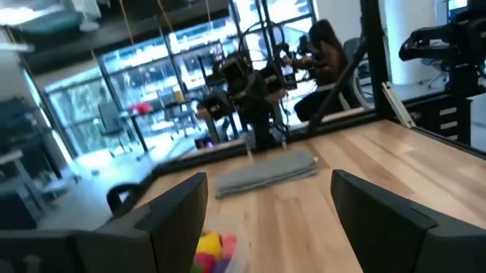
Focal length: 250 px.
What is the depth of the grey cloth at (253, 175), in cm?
57.0
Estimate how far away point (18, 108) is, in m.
3.54
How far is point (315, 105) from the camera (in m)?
2.20
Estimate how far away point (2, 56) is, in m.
3.61
